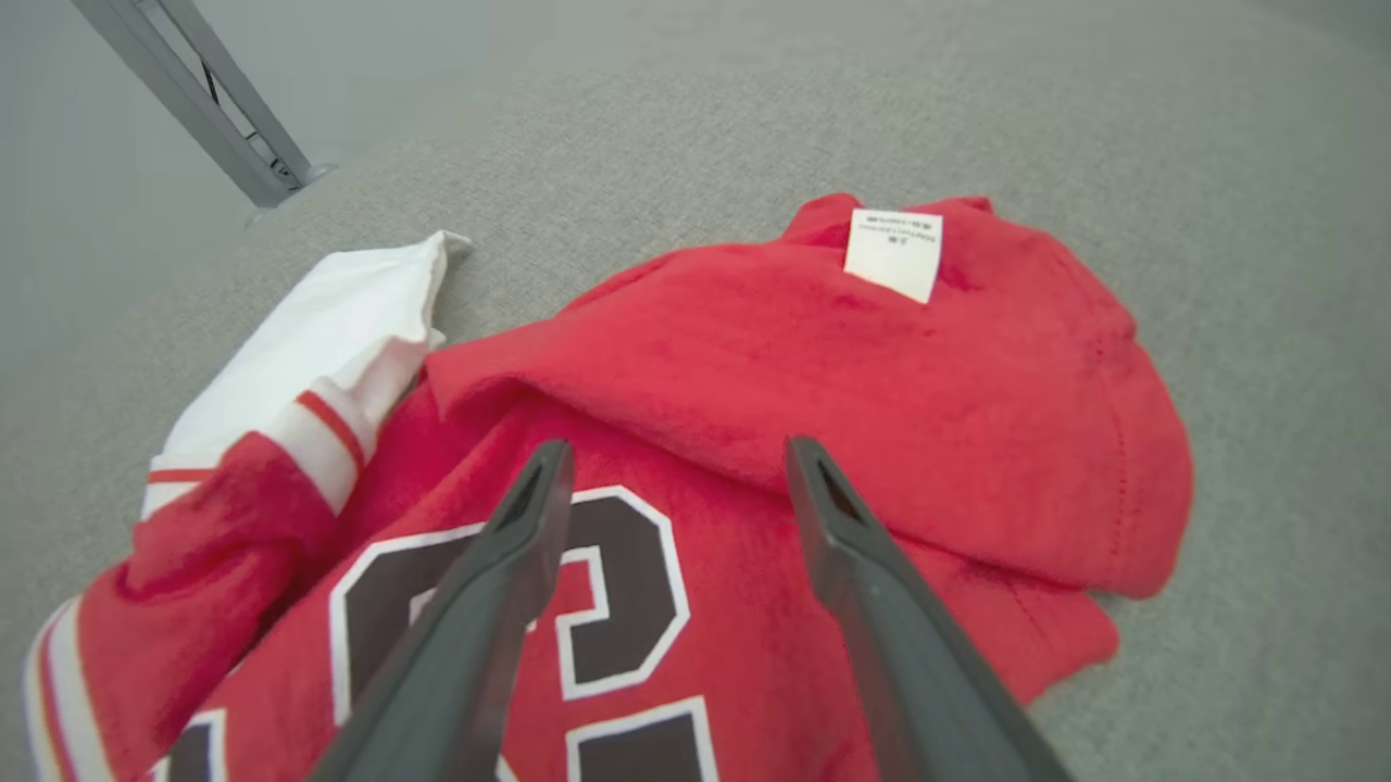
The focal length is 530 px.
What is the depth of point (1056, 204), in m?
0.193
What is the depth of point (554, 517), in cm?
8.8
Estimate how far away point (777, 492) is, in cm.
13.0
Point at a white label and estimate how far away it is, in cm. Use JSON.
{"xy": [895, 237], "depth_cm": 14.7}
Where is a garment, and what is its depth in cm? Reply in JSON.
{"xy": [982, 400], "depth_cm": 13.0}
